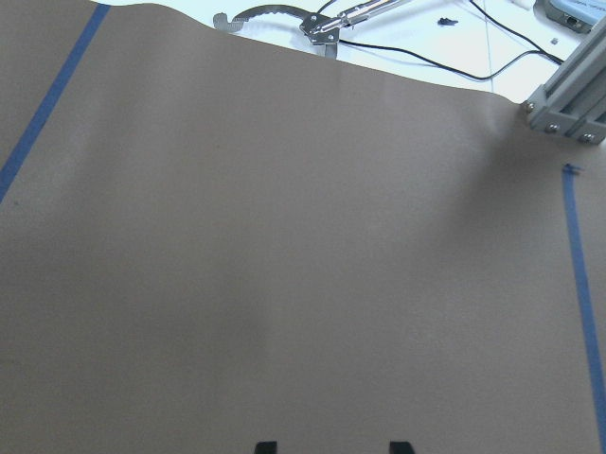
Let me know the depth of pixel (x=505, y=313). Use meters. 0.297 m
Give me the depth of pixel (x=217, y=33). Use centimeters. 36.9 cm
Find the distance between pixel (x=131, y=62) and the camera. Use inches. 13.3 in
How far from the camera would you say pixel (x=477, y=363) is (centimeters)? 27.8 cm
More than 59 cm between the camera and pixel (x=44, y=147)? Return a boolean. false
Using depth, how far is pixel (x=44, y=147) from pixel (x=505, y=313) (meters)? 0.328 m
